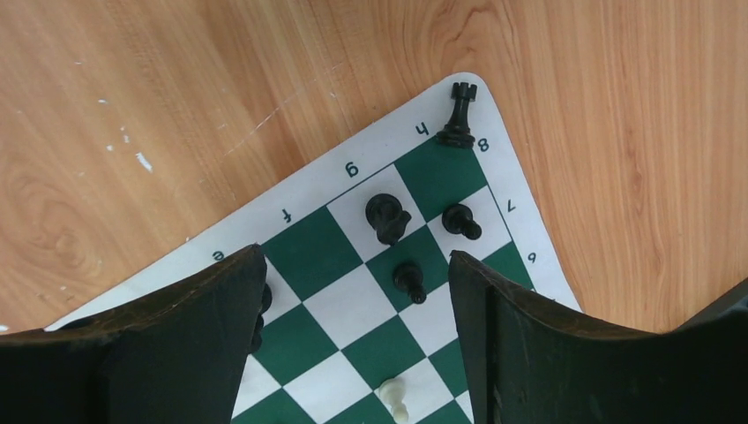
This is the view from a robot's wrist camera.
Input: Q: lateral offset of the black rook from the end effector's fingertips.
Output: Right: 2 inches.
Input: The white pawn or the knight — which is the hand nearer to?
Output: The knight.
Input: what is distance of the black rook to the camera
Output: 7 inches.
